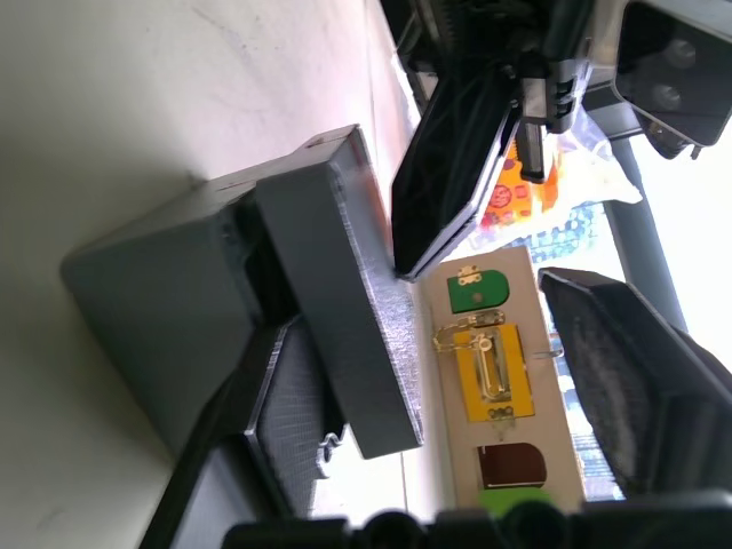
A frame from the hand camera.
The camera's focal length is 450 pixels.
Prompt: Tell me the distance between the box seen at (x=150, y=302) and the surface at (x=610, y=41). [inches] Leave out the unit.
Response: 5.9

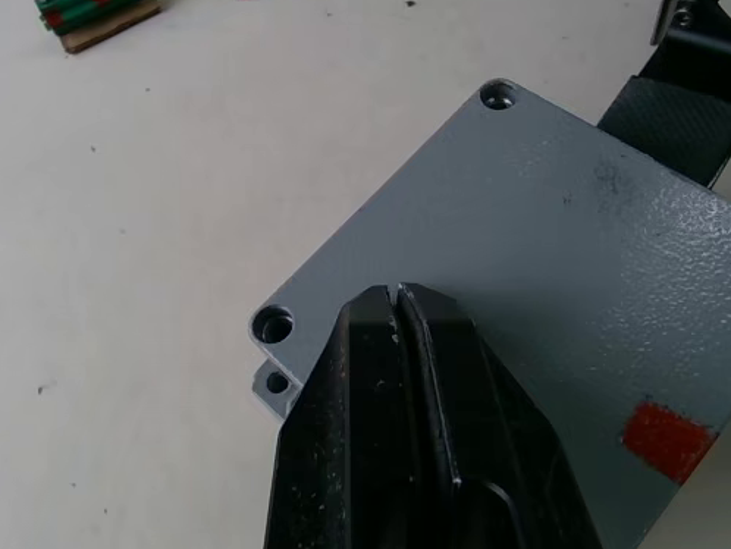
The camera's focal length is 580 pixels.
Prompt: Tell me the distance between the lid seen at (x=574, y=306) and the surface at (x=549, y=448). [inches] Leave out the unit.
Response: 1.8

